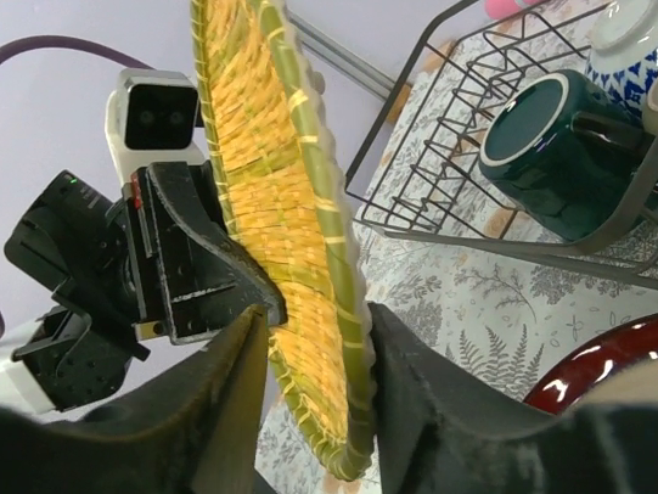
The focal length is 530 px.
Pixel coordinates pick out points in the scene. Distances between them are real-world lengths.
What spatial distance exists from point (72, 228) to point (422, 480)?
33.4cm

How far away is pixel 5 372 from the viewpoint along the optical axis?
36.9 cm

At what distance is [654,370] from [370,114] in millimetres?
826

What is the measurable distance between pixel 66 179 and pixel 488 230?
0.370 m

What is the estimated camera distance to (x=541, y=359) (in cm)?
37.4

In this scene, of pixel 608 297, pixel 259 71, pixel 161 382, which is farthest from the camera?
pixel 608 297

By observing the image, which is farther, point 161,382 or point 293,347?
point 293,347

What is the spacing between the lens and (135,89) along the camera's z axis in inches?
11.43

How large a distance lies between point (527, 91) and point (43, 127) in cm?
71.1

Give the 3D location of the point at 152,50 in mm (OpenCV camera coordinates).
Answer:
(-289, -321, 854)

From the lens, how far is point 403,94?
0.963 meters

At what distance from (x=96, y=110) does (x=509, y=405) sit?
860 millimetres

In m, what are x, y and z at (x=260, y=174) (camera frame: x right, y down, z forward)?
(-0.028, -0.029, 0.211)

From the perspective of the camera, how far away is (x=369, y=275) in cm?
70.7

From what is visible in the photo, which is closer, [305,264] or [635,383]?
[305,264]

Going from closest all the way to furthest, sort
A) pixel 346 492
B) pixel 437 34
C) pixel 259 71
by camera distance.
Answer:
pixel 259 71, pixel 346 492, pixel 437 34

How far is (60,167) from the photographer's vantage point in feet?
2.575

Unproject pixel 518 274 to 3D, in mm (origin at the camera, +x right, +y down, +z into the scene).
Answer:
(158, 23, 441)

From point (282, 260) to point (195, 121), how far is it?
0.145 metres

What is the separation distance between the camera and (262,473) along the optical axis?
69.1cm

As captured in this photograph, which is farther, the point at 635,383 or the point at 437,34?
the point at 437,34

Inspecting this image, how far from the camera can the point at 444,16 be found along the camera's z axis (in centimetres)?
61.1

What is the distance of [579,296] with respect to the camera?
1.226 ft
